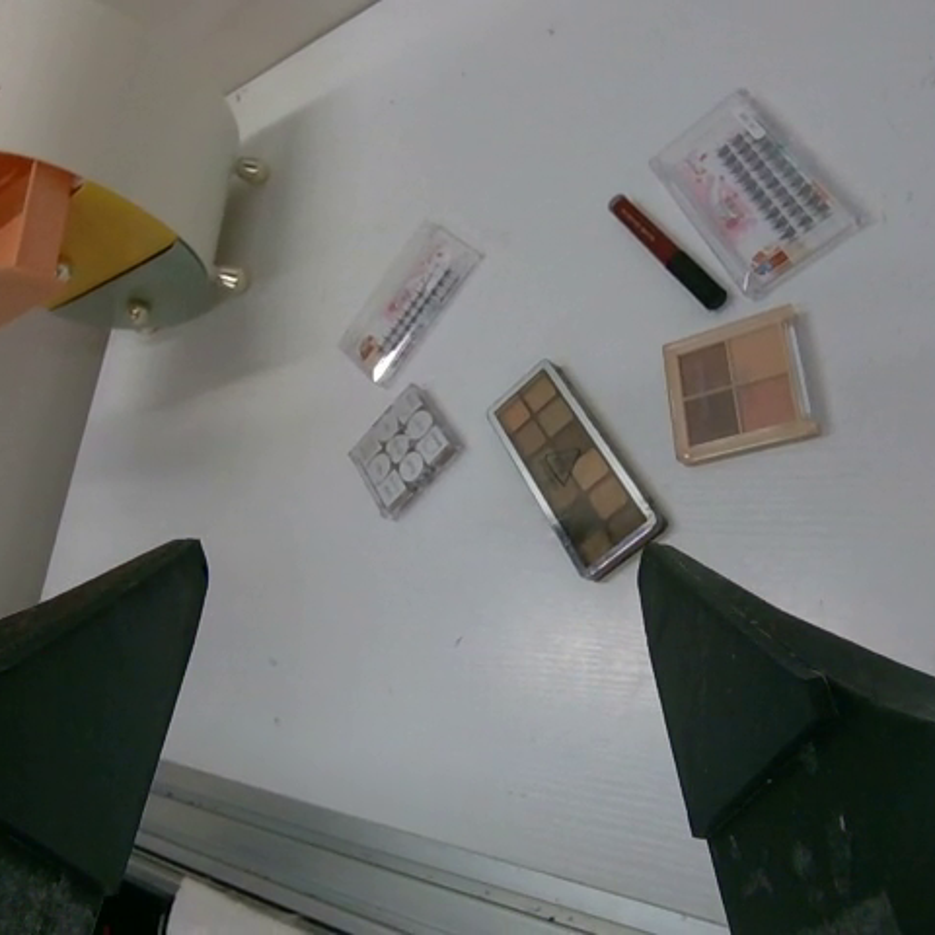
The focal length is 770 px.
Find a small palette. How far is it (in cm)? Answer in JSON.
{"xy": [600, 517], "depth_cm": 41.0}
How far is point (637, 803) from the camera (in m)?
0.360
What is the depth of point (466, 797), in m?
0.417
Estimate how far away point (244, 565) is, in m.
0.597
